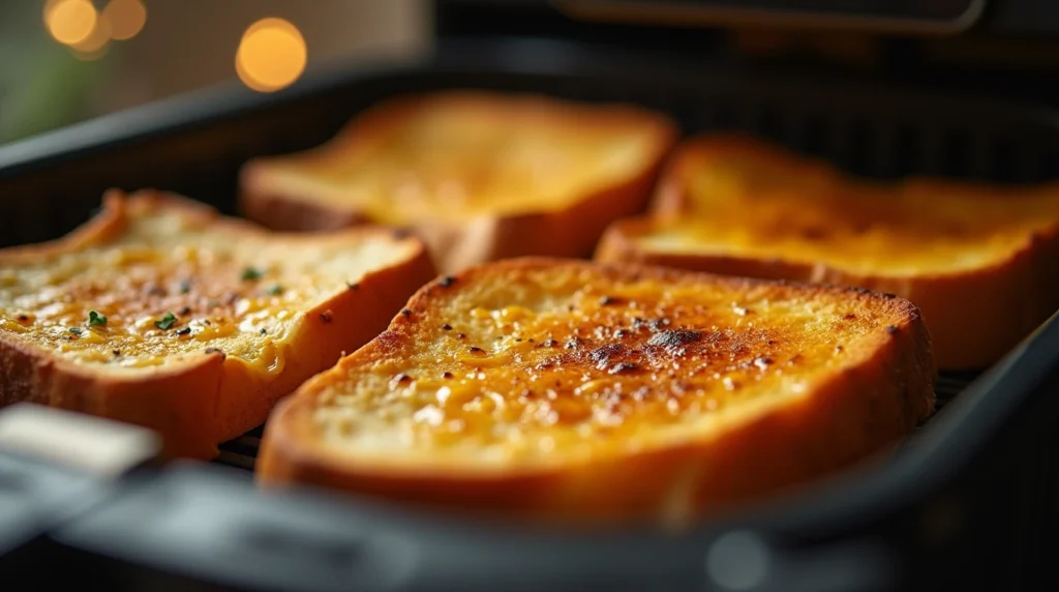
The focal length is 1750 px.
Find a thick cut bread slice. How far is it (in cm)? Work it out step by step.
Position in the image: (607, 391)
Opposite edges: (268, 422), (930, 364)
Size in the image = sqrt((930 - 268)^2 + (422 - 364)^2) = 665 px
Real size: about 11.5 cm
Depth = focal length * real size / size in the image = 1750 * 11.5 / 665 = 30.3 cm
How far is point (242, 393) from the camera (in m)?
0.329
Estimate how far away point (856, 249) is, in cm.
39.3
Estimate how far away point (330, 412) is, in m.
0.297
